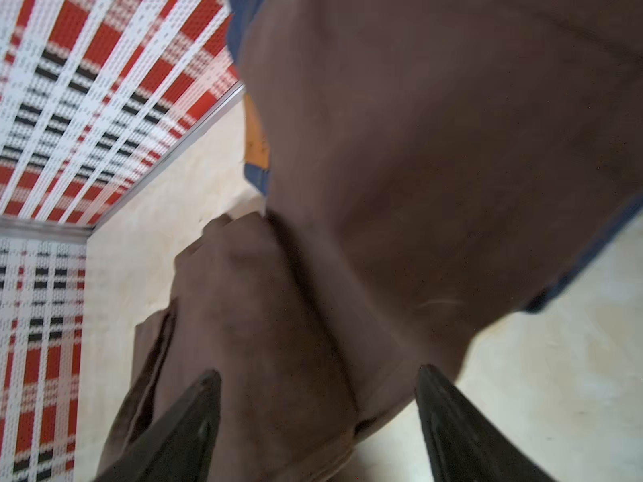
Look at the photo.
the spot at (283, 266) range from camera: 10 inches
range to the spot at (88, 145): 19 inches
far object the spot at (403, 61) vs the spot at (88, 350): The spot at (88, 350)
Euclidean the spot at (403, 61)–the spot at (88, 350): 30 inches
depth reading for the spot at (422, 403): 3 inches
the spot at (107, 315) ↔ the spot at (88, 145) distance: 12 inches
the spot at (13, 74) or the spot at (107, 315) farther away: The spot at (107, 315)
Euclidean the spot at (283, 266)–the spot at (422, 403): 7 inches
